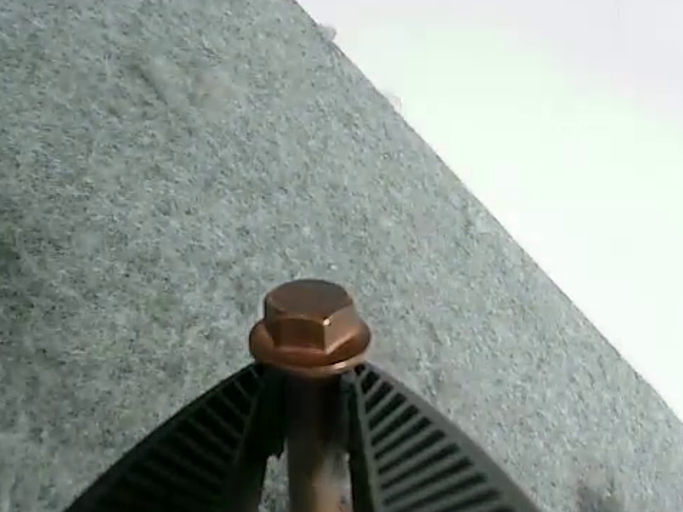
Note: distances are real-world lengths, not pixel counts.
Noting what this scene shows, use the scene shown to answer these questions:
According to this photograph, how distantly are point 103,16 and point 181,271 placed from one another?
0.405 feet

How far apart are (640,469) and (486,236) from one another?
0.19 metres

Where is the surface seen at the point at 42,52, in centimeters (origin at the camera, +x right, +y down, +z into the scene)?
(-11.4, -7.7, 24.4)

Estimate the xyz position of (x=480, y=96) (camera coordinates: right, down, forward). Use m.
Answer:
(0.090, -0.103, 0.429)

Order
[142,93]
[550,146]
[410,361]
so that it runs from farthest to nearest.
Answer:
[550,146]
[410,361]
[142,93]

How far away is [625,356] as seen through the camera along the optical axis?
52.7 centimetres

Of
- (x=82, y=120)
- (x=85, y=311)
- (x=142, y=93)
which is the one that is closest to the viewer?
(x=85, y=311)

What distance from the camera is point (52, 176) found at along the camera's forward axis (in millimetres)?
219

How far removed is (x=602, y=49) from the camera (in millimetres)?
396

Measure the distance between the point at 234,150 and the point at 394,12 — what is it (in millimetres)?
172

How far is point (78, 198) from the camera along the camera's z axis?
0.22 m

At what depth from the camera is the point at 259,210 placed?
29.0cm

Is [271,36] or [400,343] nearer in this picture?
[400,343]

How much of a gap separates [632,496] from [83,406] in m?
0.36

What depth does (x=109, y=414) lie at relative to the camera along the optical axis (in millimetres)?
192

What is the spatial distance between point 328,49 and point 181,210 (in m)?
0.20

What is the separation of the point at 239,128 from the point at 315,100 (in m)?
0.08

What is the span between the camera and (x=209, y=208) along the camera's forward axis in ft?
0.88

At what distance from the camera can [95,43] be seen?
268mm

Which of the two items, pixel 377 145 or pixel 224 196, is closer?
pixel 224 196

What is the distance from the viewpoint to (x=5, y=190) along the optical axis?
20.4 centimetres

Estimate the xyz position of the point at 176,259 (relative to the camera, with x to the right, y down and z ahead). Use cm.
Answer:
(-6.2, 0.1, 24.1)

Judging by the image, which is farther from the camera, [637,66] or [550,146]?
[550,146]
